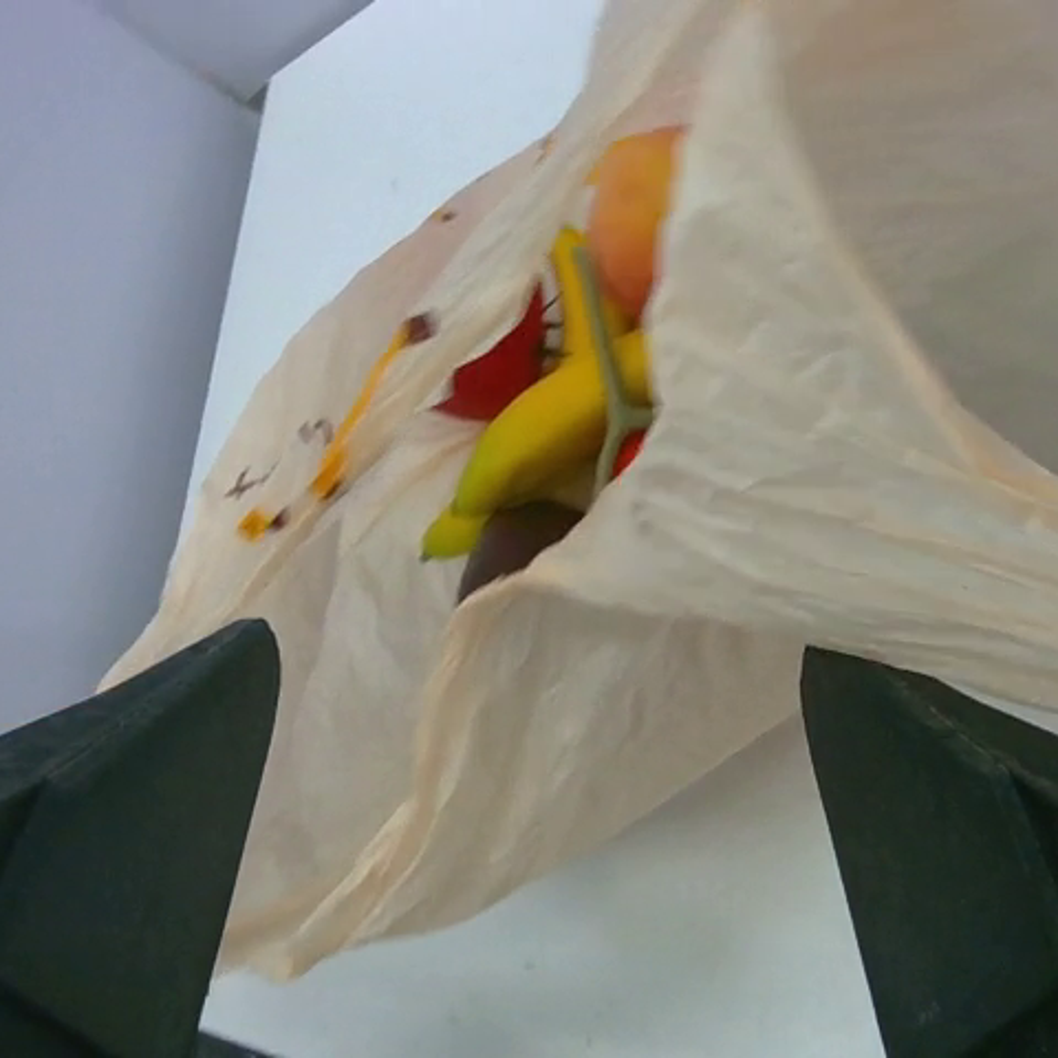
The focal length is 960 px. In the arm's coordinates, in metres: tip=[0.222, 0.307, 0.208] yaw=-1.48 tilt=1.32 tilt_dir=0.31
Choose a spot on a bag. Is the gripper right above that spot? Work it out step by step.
Bag: pixel (865, 375)
Spot straight below the gripper: (978, 769)
Offset right in the image ~ 0.056 m (measured parallel to the ground, though from here the point appears left of the landing spot)
Offset up in the image ~ 0.027 m
Image right, in the arm's axes = (cos(yaw), sin(yaw)) = (cos(-1.48), sin(-1.48)) = (0.091, -0.996)
Image up, in the arm's axes = (-sin(yaw), cos(yaw)) = (0.996, 0.091)
Move = offset right * image right + offset up * image up = 0.056 * (0.091, -0.996) + 0.027 * (0.996, 0.091) = (0.032, -0.053) m
Target = tip + move = (0.222, 0.307) + (0.032, -0.053) = (0.254, 0.254) m
Length of the move = sqrt(0.032**2 + (-0.053)**2) = 0.062 m
Lined up (within 0.02 m)? 0.062 >= 0.02, so no
